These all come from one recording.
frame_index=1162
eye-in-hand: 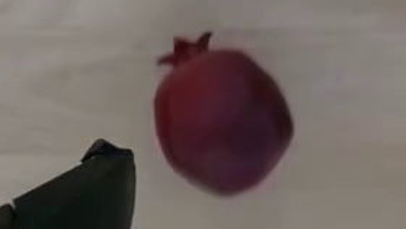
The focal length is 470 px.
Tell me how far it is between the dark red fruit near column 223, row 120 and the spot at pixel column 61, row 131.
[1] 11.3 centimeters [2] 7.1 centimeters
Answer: 2
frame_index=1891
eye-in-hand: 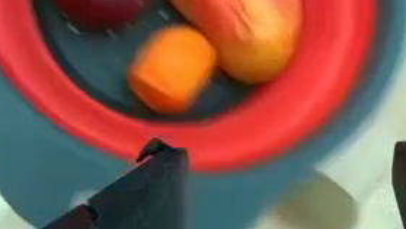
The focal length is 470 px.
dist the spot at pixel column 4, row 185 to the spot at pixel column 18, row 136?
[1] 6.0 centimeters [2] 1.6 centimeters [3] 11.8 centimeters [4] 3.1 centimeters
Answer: 2
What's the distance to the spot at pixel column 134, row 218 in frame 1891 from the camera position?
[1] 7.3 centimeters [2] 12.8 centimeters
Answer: 1
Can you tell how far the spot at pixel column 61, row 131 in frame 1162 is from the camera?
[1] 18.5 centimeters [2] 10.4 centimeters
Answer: 1
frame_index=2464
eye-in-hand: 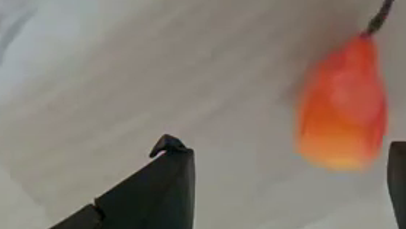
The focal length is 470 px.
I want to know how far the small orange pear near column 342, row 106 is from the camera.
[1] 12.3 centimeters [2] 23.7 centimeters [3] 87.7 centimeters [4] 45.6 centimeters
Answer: 1
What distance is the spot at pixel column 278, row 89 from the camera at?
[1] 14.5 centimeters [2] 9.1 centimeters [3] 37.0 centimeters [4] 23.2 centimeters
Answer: 1
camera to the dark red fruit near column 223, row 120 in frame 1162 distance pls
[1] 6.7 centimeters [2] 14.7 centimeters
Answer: 2
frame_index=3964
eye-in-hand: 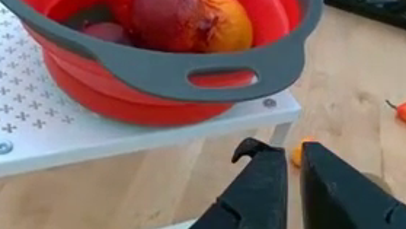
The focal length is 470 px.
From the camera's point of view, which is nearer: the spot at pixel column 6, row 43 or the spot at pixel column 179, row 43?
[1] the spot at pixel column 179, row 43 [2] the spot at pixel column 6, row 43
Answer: 1
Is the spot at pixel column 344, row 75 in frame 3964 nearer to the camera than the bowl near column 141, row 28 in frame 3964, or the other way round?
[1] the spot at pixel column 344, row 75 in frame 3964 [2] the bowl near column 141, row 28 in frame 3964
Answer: 2
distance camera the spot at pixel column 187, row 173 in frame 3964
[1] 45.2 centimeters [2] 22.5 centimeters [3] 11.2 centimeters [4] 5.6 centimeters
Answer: 1
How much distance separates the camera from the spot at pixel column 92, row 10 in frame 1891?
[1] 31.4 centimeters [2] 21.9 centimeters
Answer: 2
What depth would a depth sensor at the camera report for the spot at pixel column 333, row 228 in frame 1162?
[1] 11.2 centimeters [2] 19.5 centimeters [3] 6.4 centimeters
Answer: 2
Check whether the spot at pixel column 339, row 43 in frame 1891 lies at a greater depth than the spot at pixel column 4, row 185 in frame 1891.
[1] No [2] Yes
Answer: 2
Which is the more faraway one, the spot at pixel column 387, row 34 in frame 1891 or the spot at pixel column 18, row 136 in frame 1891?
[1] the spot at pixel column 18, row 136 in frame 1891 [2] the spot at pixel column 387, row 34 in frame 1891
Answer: 2
